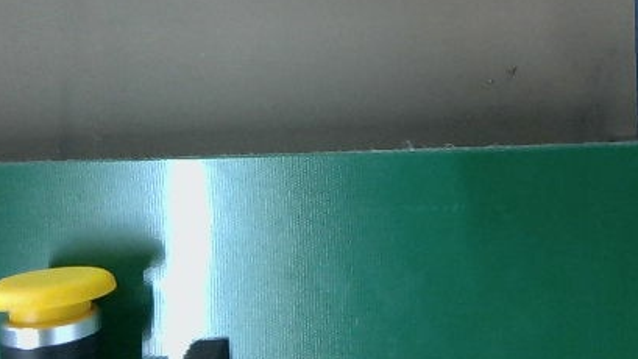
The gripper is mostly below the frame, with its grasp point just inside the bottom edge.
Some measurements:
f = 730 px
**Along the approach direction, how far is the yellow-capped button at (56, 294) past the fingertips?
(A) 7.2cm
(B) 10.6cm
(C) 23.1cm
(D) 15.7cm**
A

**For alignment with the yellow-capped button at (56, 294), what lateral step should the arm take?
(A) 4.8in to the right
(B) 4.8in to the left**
B

